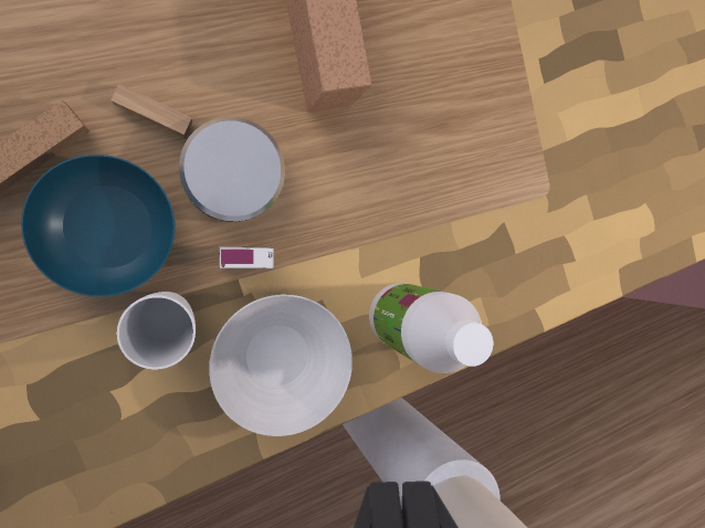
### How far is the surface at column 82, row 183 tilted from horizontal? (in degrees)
35

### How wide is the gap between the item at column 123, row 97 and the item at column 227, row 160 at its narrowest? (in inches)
0.2

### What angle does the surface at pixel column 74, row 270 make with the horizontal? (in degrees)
41

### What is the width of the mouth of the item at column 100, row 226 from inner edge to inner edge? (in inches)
4.2

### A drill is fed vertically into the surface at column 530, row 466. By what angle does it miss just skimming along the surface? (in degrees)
0

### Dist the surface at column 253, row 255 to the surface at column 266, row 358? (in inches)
4.5

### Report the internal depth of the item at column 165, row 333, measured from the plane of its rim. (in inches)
3.1

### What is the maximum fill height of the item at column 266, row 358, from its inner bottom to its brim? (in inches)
1.6

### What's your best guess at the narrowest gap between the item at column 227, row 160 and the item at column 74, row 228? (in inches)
0.6

